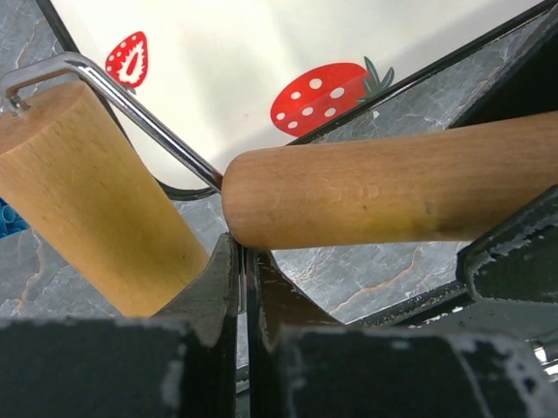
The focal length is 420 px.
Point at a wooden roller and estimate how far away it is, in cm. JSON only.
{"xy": [426, 187], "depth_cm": 9.3}
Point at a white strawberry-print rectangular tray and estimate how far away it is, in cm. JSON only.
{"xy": [250, 45], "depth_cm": 27.7}
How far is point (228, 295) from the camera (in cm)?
9.4
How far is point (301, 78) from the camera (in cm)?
27.5
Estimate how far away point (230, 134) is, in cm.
28.8
